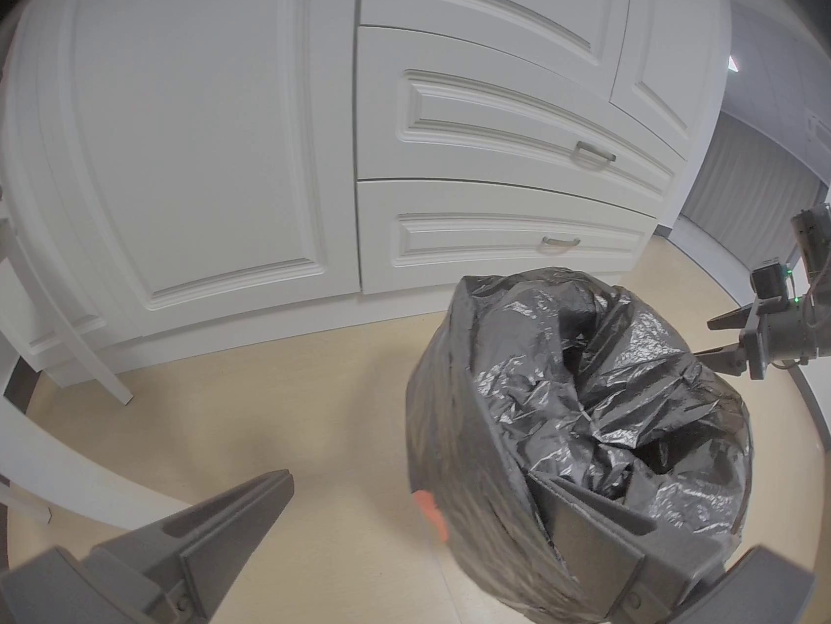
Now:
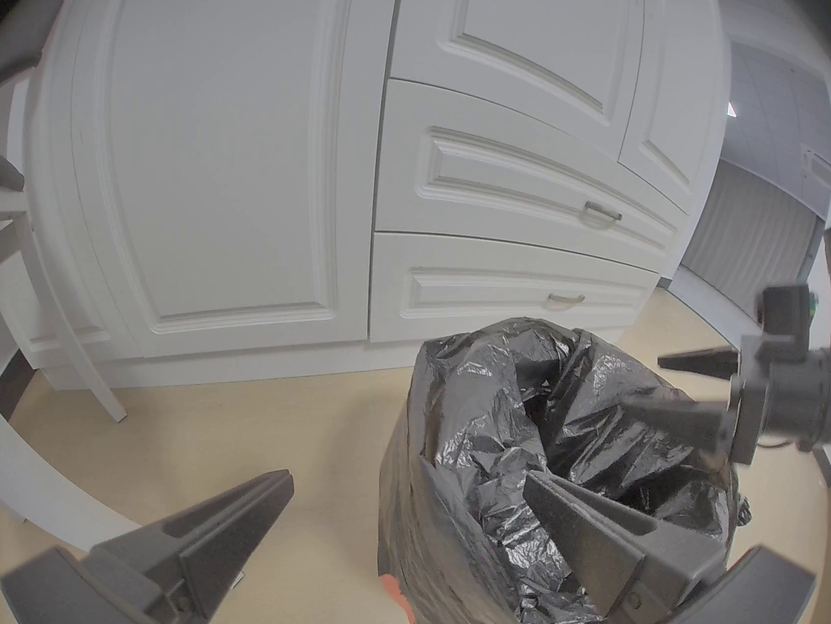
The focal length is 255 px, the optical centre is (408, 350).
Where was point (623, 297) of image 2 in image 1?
[620, 242]
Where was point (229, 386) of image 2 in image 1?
[229, 353]
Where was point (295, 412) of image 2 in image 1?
[296, 371]
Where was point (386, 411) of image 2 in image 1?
[385, 361]
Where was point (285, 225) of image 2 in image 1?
[266, 183]
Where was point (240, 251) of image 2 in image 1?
[224, 216]
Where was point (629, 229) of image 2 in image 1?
[625, 172]
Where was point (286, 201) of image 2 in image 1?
[265, 159]
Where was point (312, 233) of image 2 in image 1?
[294, 189]
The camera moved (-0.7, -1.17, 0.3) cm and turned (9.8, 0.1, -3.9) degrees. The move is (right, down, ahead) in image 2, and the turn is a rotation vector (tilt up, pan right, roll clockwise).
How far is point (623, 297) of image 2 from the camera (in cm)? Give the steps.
In image 1: (620, 242)
Lens distortion: too large to triangulate
Estimated depth: about 52.9 cm
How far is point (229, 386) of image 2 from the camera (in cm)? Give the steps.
In image 1: (229, 353)
Lens distortion: too large to triangulate
Estimated depth: about 41.0 cm
